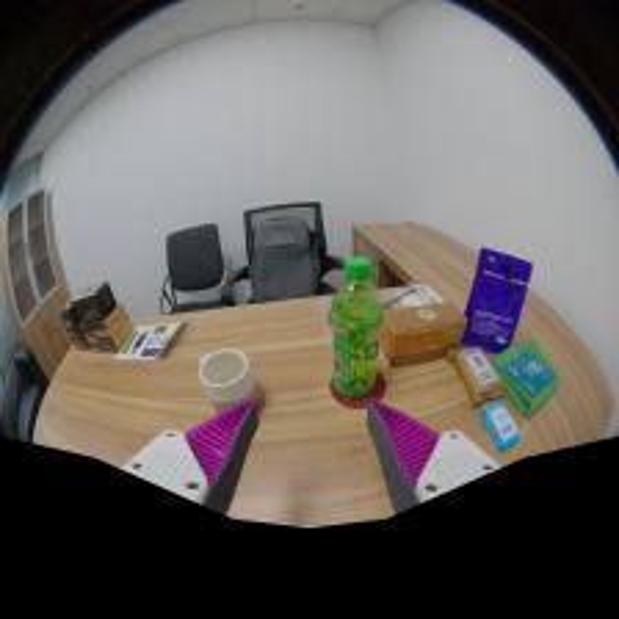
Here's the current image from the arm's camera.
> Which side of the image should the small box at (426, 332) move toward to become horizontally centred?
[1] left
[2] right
[1]
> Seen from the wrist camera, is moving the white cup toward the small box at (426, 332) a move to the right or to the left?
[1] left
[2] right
[2]
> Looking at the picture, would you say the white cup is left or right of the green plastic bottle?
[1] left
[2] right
[1]
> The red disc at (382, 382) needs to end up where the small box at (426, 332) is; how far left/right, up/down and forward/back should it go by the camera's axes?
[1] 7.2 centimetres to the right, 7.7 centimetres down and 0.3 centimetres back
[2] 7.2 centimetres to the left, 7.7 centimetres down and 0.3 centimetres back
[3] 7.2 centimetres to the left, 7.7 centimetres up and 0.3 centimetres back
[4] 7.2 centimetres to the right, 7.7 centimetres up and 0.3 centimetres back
[4]
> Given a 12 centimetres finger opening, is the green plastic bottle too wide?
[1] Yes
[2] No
[2]
